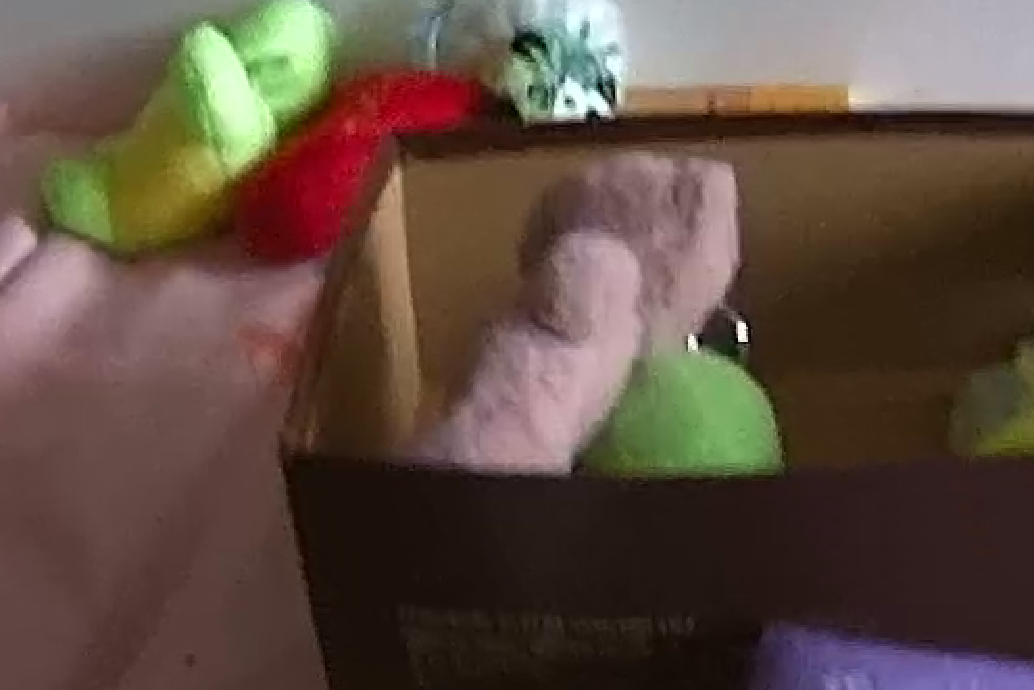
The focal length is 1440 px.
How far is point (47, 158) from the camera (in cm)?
77.2
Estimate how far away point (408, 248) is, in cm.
52.5
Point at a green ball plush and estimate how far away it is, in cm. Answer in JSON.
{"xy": [694, 414], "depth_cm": 41.2}
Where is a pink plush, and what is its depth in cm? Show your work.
Pixel: (556, 362)
Edges: (489, 331), (614, 407)
Size in pixels = √((614 - 489)² + (407 - 331)²) = 146 px
Real size ≈ 3.9 cm
Depth = focal length × real size / size in pixels = 1440 × 3.9 / 146 = 38.5 cm
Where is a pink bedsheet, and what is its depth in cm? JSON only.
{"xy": [43, 569], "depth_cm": 50.1}
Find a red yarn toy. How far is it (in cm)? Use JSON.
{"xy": [300, 197], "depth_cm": 66.3}
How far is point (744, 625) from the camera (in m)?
0.355
